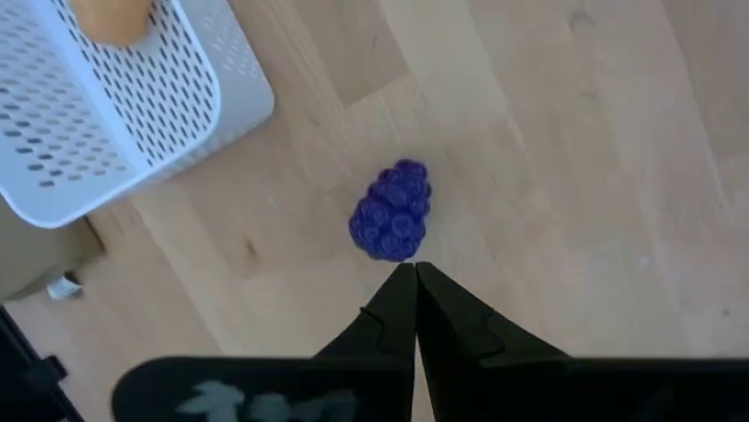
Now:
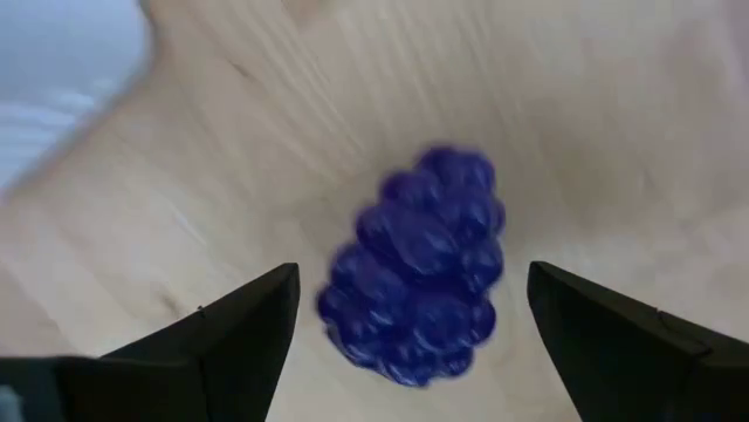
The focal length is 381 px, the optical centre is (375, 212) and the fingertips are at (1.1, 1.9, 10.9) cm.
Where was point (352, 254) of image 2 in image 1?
[366, 202]
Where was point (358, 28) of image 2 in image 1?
[371, 107]
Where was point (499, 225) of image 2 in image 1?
[428, 194]
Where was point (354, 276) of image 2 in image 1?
[367, 209]
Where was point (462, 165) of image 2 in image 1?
[413, 166]
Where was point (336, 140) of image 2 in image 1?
[357, 156]
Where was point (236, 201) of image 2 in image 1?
[301, 184]
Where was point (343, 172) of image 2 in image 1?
[359, 172]
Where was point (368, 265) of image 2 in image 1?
[373, 205]
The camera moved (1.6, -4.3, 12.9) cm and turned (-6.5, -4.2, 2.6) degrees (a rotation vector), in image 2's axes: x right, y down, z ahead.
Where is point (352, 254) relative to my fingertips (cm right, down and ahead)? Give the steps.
Match in image 1: (366, 202)
Lens distortion: small
Without the rotation = (366, 202) rotated by (6.5, 4.2, -2.6) degrees = (393, 158)
Shift in y = 158 − 254 = -96 px
Pixels from centre = 158 − 212 = -54 px
Depth = (focal length × move down − pixels from centre × move ahead) / shift = (381 × (-4.3) − (-54) × 12.9) / (-96) = (-1638.3 − (-696.6)) / (-96) = -941.7 / (-96) = 9.8 cm
Right of the camera = (x − centre x) × depth / focal length = (352 − 375) × 9.8 / 381 = -0.6 cm
Down from the camera = (y − centre y) × depth / focal length = (254 − 212) × 9.8 / 381 = 1.1 cm
From the fingertips = (right, down, depth) − fingertips = (-0.6, 1.1, 9.8) − (1.1, 1.9, 10.9) = (-1.7, -0.8, -1.1) cm
Between the fingers? maybe
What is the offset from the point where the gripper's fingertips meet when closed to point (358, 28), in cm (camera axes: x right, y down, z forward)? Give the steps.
Match in image 1: (371, 107)
Lens distortion: small
Without the rotation = (371, 107) rotated by (6.5, 4.2, -2.6) degrees = (393, 58)
Shift in x = 393 − 358 = 35 px
Pixels from centre = 393 − 375 = 18 px
Depth = (focal length × move right − pixels from centre × move ahead) / shift = (381 × 1.6 − 18 × 12.9) / 35 = (609.6 − 232.2) / 35 = 377.4 / 35 = 10.8 cm
Right of the camera = (x − centre x) × depth / focal length = (358 − 375) × 10.8 / 381 = -0.5 cm
Down from the camera = (y − centre y) × depth / focal length = (28 − 212) × 10.8 / 381 = -5.2 cm
From the fingertips = (right, down, depth) − fingertips = (-0.5, -5.2, 10.8) − (1.1, 1.9, 10.9) = (-1.6, -7.1, -0.1) cm
Between the fingers? no
